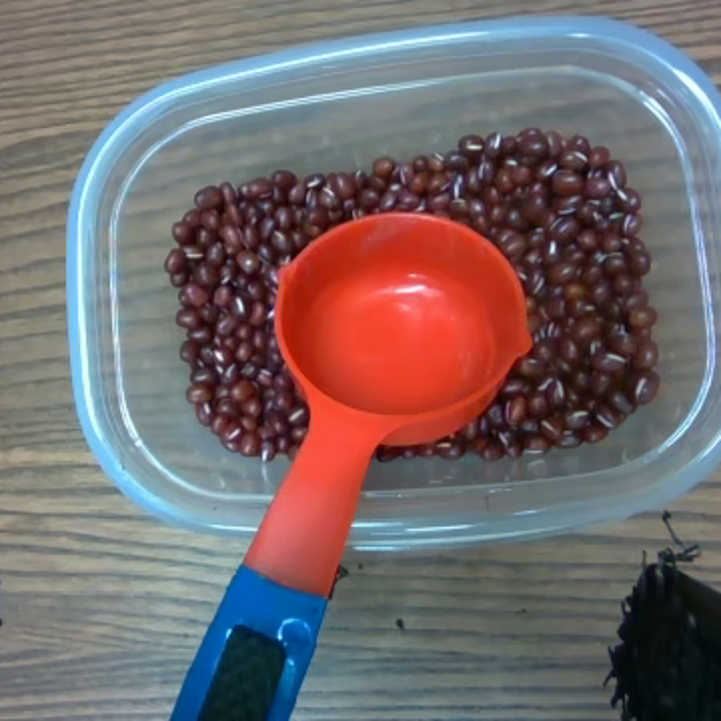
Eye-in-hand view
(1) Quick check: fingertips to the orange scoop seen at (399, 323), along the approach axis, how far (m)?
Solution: About 0.099 meters.
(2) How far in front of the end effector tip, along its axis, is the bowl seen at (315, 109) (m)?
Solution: About 0.106 meters.
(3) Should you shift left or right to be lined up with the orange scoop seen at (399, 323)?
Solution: Right.
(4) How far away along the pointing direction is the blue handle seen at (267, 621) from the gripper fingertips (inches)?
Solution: About 1.1 inches.
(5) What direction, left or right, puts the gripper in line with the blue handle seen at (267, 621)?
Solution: Left.
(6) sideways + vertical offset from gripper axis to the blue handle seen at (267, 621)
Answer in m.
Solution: Left: 0.010 meters, then down: 0.034 meters.
